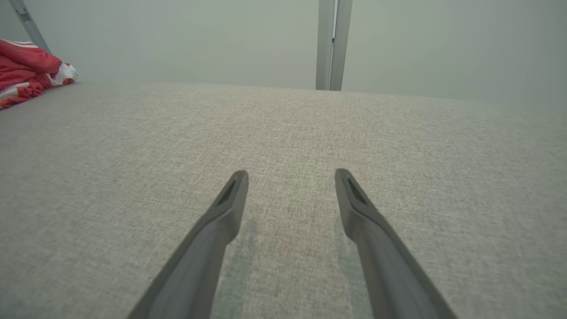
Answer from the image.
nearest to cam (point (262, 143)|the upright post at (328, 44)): Point (262, 143)
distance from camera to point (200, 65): 65.0 cm
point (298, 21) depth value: 52.1 cm
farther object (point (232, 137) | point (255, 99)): Point (255, 99)
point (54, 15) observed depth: 66.5 cm
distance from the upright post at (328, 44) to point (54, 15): 89.3 cm
